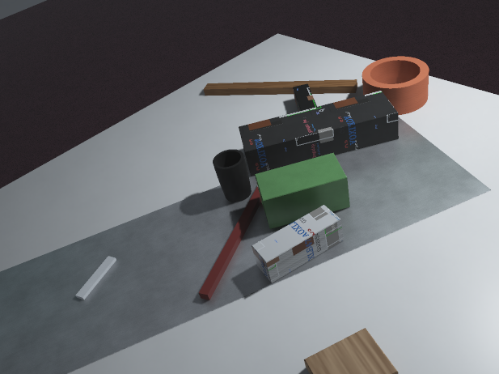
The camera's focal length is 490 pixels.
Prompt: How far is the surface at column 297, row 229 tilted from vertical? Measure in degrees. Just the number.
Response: 90

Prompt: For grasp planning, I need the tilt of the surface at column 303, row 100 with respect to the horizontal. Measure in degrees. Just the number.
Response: 1

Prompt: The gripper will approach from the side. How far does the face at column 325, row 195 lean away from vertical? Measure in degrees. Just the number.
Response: 0

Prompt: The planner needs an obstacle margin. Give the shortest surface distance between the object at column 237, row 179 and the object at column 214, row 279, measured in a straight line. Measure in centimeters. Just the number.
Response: 0.9

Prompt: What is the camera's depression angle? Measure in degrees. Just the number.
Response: 39

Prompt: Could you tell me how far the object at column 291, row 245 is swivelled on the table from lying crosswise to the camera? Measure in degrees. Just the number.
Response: 29

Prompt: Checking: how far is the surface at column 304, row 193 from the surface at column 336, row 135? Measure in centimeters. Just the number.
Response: 13.7

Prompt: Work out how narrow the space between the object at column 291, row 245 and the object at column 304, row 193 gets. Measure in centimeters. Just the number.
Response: 2.1

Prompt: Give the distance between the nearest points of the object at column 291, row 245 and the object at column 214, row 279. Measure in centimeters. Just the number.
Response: 3.6

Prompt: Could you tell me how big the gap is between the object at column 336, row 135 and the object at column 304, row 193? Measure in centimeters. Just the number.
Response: 5.8

